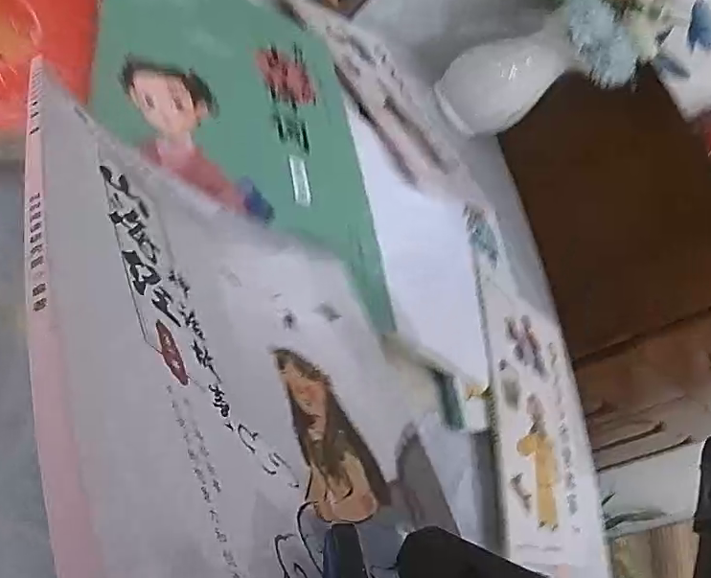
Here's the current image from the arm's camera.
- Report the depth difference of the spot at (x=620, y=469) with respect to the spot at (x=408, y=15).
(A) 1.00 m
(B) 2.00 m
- A
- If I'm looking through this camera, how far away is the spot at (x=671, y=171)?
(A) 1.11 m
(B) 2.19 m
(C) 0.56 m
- C
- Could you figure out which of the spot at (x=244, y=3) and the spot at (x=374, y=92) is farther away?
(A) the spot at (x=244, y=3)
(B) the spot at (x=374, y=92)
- B
